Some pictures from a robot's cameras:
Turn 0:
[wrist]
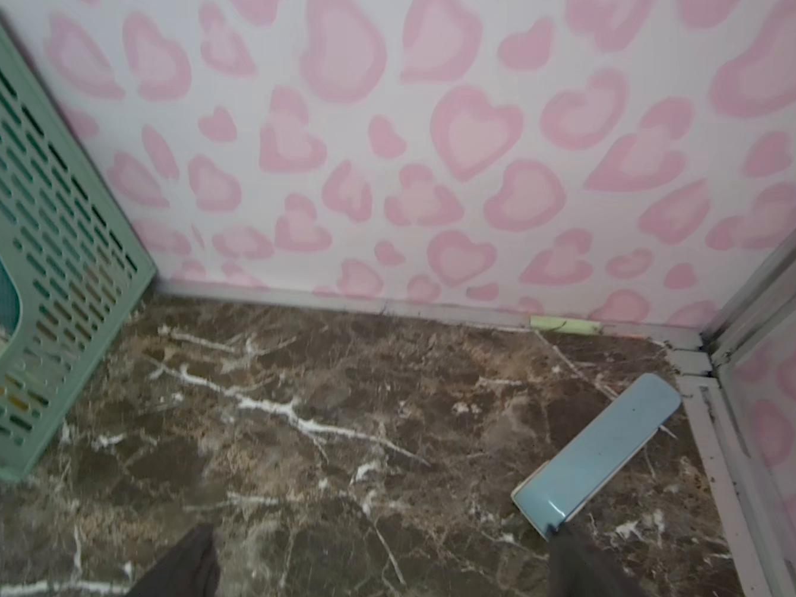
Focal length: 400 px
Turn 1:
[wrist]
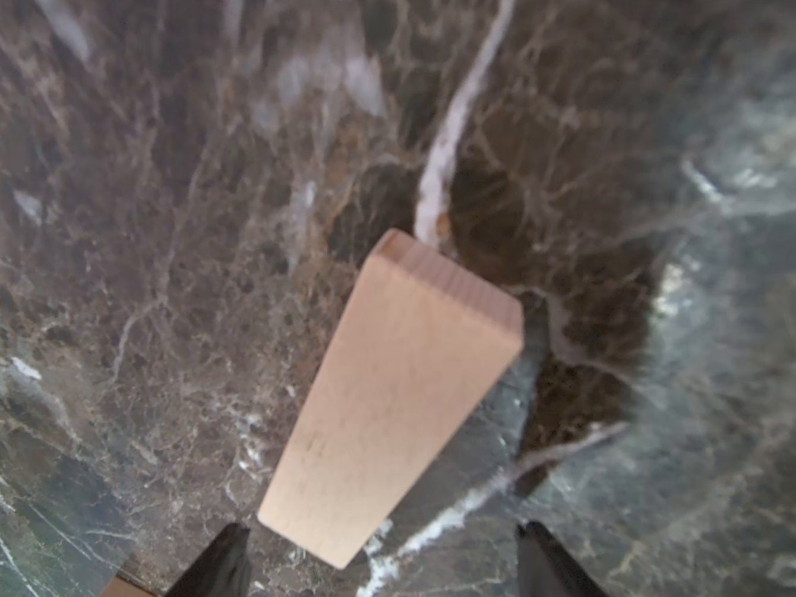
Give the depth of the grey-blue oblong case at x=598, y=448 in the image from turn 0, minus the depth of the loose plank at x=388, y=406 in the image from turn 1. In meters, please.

0.228

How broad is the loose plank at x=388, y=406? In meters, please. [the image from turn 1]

0.028

